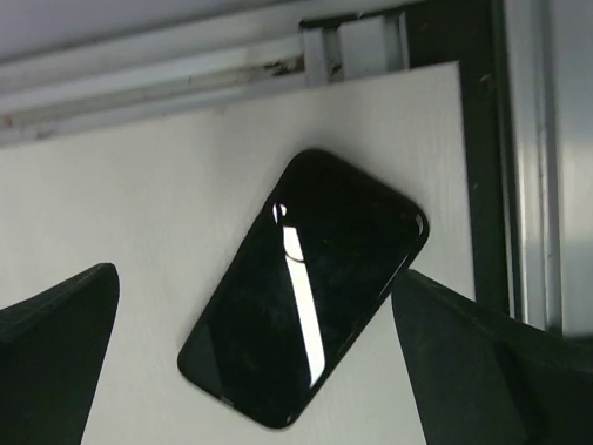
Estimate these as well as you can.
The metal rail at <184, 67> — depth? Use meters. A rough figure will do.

around 0.24 meters

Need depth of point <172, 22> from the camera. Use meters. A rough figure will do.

around 0.25 meters

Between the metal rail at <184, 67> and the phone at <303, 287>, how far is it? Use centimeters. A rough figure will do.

around 13 centimeters

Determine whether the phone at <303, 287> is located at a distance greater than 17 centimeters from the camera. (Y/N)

Y

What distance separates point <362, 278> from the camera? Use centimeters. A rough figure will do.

around 23 centimeters

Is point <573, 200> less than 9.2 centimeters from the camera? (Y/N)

N

